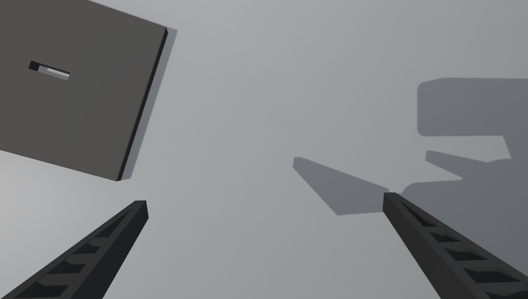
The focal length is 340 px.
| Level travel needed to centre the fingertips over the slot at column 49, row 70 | 142 mm |
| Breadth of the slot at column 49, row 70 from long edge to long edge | 6 mm |
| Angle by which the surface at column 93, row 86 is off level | 0° |
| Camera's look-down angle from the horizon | 80° |
